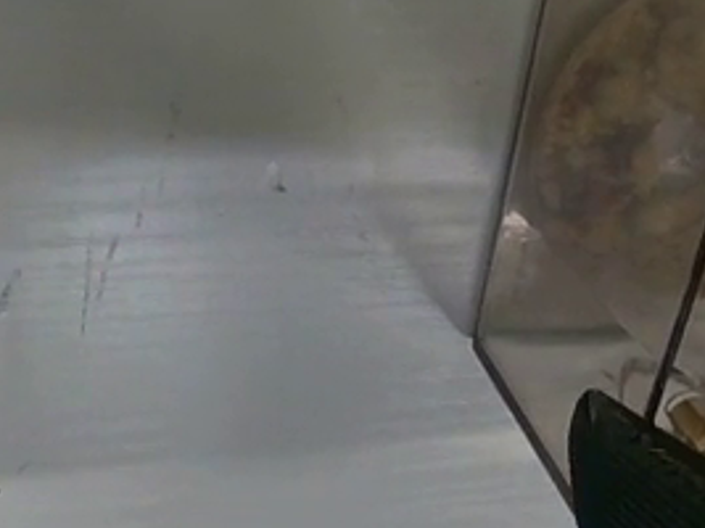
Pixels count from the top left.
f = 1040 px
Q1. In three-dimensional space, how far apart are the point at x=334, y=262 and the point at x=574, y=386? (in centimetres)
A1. I'd say 6.0 centimetres.

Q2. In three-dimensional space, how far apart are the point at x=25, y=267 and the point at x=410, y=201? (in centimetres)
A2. I'd say 6.8 centimetres.

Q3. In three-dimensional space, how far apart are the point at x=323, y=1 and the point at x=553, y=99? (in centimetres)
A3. I'd say 4.5 centimetres.

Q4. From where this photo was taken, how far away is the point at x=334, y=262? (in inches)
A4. 7.4 inches or so.

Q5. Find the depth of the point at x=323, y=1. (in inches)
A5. Approximately 6.5 inches.

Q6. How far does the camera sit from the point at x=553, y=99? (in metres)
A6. Looks like 0.184 metres.

